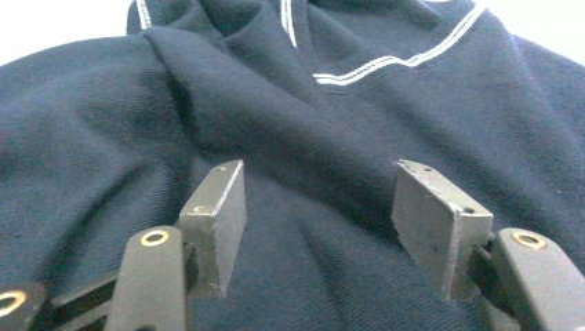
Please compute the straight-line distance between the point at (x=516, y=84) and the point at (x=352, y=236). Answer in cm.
17.3
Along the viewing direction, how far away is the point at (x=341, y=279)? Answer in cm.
15.1
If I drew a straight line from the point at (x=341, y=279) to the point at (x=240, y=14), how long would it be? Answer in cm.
20.7
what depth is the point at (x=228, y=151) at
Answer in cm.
17.9
